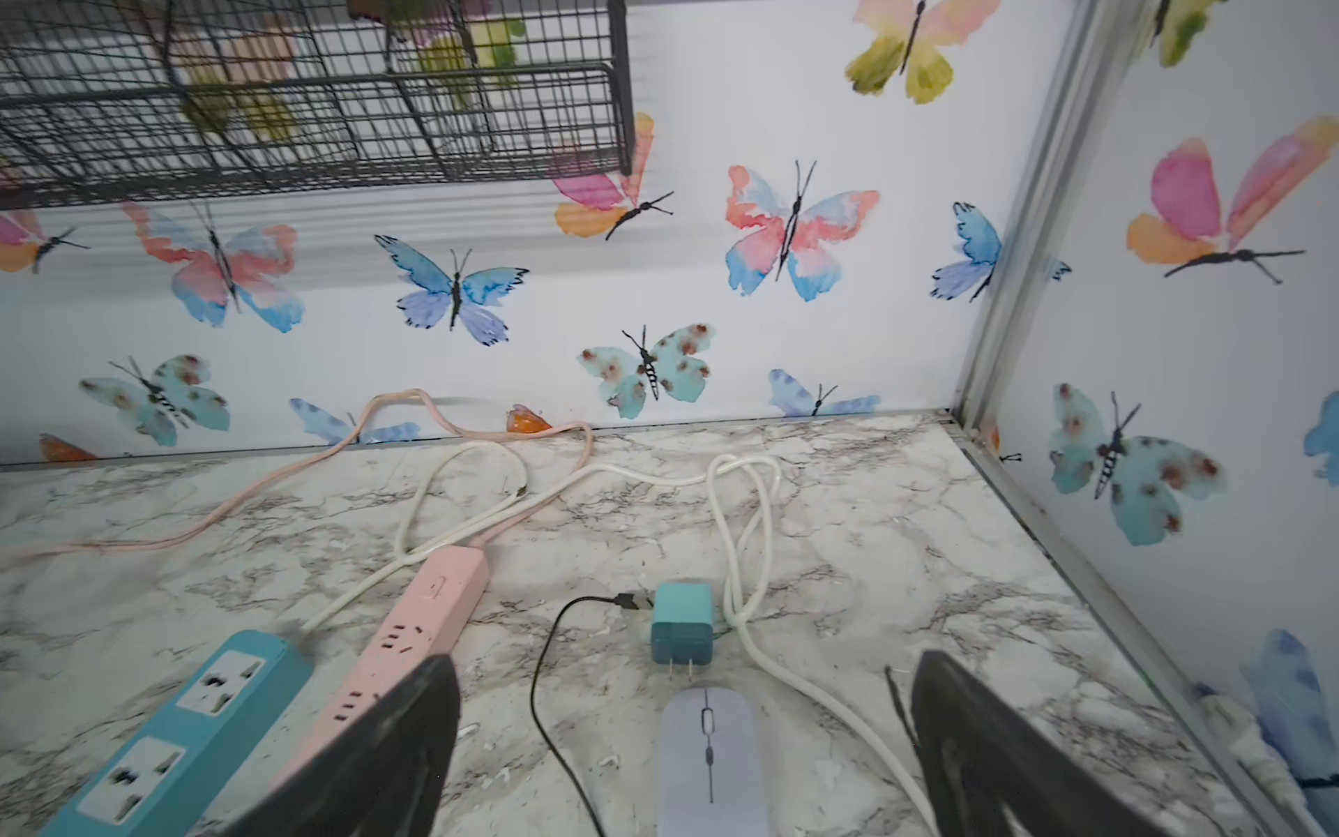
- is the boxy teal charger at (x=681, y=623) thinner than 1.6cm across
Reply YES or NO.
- NO
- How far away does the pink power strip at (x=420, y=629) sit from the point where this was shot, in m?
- 0.315m
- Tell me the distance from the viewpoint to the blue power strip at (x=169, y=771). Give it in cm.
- 25.0cm
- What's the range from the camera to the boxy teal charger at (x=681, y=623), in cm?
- 31.3cm
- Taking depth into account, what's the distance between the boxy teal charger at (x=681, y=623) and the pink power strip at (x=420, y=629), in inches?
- 6.9in
